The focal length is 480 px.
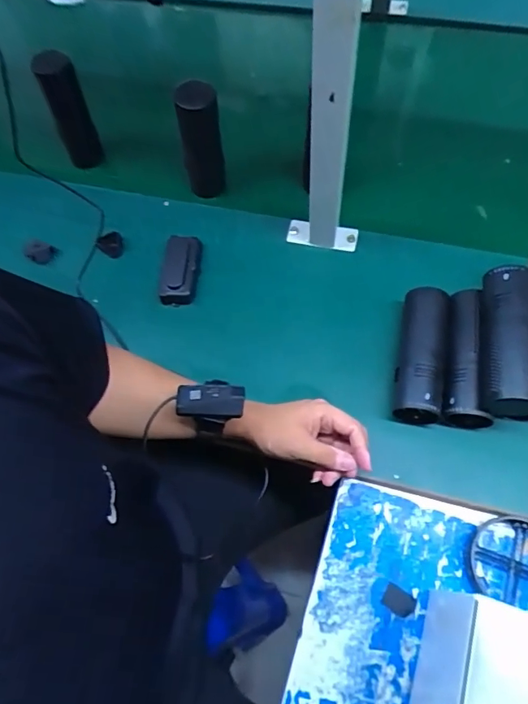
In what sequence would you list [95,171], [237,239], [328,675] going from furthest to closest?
1. [95,171]
2. [237,239]
3. [328,675]

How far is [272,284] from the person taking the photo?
69.8cm

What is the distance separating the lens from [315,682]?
492 millimetres

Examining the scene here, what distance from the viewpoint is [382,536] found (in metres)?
0.546

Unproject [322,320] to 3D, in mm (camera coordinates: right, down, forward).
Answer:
(82, -44, 667)

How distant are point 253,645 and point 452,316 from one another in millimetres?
911

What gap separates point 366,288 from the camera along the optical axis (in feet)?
2.169

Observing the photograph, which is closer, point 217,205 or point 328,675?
point 328,675

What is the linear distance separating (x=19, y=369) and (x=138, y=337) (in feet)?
1.240

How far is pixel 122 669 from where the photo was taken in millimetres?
364

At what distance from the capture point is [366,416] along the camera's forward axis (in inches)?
23.38

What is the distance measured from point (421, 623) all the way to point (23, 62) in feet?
2.879

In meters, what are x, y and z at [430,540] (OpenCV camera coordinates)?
(0.189, 0.212, 0.541)

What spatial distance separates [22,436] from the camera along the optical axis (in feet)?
0.941

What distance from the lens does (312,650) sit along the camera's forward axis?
503 mm

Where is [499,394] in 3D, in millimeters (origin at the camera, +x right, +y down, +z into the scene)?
(242, 44, 493)

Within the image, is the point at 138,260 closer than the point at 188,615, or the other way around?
the point at 188,615

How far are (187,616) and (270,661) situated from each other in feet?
2.418

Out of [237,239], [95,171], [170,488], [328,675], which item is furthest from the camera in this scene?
[95,171]

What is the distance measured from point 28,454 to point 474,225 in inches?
32.11

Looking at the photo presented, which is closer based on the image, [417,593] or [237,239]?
[417,593]

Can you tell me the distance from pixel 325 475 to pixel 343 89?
0.392 m

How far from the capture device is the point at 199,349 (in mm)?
674
